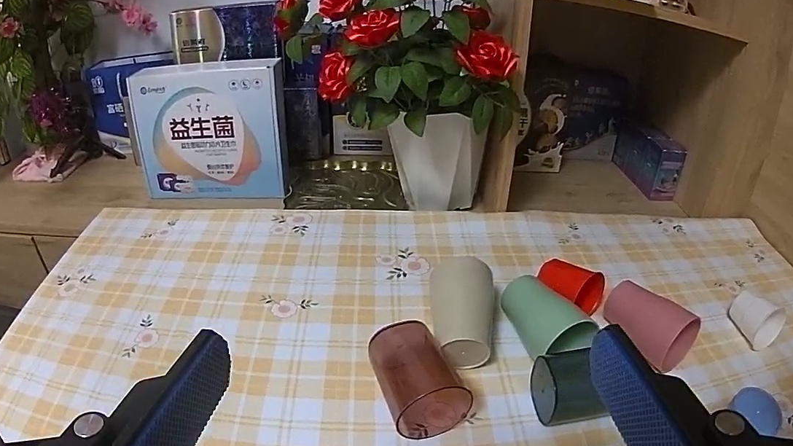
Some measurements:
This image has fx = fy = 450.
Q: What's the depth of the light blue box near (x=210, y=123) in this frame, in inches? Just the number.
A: 27.6
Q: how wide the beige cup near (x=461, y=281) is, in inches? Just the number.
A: 2.5
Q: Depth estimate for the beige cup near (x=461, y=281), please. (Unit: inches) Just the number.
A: 18.2
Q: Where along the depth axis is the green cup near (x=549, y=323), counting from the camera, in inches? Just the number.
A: 16.1
